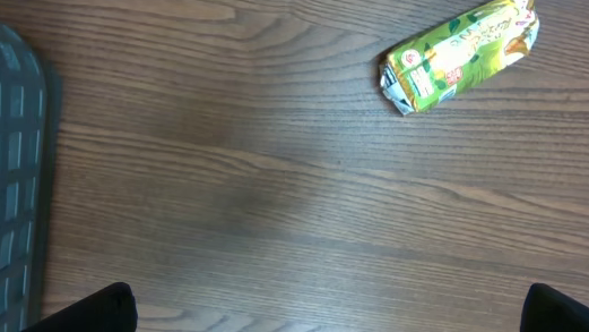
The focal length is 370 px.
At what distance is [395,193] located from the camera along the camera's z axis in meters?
0.349

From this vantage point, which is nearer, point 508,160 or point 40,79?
point 40,79

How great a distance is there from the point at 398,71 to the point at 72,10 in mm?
281

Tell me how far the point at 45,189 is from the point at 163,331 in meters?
0.171

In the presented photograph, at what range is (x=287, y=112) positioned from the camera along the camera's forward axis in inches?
13.34

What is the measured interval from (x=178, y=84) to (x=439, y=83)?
0.227 m

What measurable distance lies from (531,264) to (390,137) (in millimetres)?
203

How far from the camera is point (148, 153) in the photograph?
344mm

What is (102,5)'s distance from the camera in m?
0.328

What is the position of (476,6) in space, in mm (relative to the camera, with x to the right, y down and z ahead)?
(167, -147, 327)

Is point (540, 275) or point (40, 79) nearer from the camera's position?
point (40, 79)

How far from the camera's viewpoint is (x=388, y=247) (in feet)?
1.169

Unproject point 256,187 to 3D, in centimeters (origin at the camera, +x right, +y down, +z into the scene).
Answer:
(-3.5, 2.0, 34.8)

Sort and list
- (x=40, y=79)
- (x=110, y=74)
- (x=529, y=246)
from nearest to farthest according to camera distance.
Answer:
(x=40, y=79) < (x=110, y=74) < (x=529, y=246)

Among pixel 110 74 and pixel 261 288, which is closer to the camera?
pixel 110 74

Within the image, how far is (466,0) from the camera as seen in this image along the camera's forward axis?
1.070 ft

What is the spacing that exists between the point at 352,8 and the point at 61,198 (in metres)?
0.315

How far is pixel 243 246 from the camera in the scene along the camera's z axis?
1.166 ft

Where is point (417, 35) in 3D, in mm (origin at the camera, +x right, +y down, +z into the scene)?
(113, -119, 330)

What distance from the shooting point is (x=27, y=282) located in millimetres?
325

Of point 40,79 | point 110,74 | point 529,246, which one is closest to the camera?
point 40,79

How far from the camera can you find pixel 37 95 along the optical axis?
0.297 metres

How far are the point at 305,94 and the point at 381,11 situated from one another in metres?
0.101
